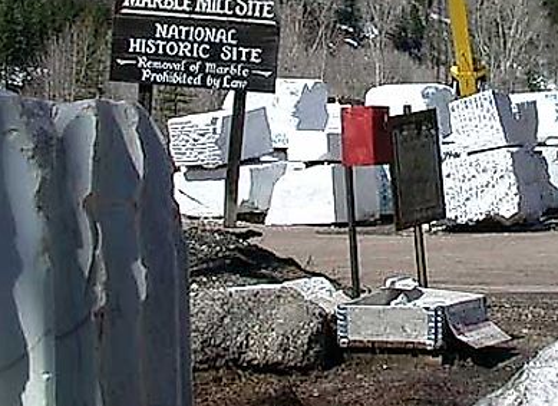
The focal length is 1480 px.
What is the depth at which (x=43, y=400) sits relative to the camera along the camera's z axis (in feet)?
13.3

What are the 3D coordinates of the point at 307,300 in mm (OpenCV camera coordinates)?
(158, 538, 8203)

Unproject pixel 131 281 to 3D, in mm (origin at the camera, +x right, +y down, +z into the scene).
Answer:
(-432, 231, 4323)

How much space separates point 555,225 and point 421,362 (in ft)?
57.3

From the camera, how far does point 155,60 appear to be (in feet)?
56.3

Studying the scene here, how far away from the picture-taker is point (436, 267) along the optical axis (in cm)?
1697

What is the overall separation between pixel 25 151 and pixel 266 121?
77.1ft

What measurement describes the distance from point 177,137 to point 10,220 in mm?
22503

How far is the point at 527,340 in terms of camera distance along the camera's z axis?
29.0 feet

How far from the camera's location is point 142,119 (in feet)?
14.6

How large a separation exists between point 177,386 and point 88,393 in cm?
45

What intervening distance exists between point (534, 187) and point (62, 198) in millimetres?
20646

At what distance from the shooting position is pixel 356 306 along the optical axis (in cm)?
779

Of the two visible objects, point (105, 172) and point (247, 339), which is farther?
point (247, 339)

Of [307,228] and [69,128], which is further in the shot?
[307,228]

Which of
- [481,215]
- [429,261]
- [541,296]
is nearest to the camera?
[541,296]

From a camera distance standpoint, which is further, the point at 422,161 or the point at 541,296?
the point at 541,296

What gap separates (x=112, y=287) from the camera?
4.26 meters

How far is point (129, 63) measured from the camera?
16908mm

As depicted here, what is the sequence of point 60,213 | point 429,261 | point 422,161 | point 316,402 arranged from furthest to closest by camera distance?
point 429,261 → point 422,161 → point 316,402 → point 60,213

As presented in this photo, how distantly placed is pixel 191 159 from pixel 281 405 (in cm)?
1970

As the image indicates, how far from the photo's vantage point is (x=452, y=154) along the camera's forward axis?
24.3 metres

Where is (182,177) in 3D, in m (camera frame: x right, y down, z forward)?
(-1.75, -0.47, 26.93)
